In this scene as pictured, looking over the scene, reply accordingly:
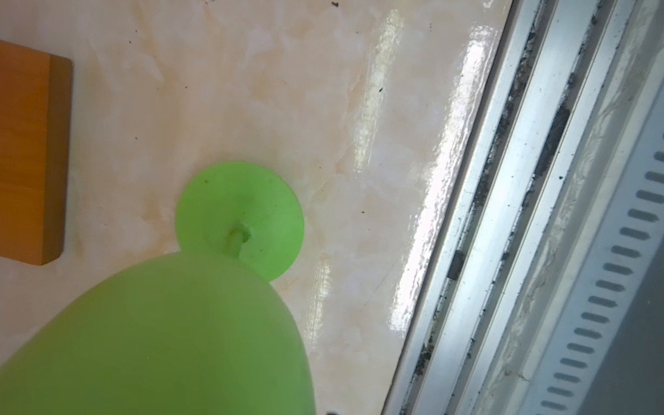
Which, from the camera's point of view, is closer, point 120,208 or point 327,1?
point 327,1

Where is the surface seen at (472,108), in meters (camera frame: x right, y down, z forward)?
(0.082, -0.054, 0.221)

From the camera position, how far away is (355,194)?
0.230 m

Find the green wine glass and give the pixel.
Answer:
[157,381]

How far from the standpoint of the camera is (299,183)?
22.9cm

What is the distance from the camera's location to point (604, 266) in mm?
237

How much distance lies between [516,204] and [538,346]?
95mm

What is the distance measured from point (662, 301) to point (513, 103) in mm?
157

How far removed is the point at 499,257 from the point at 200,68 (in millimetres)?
217

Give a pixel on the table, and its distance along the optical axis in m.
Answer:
(203, 46), 0.213 m

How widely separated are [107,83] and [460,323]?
0.269m

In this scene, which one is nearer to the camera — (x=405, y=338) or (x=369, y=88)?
(x=369, y=88)

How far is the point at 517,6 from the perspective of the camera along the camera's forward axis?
21.0 centimetres

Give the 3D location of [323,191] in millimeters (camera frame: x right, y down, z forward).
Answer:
(-6, -9, 230)

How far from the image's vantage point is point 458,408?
26.0 centimetres

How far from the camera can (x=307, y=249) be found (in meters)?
0.237

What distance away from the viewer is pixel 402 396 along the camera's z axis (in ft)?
0.856

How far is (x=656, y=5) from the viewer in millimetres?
209
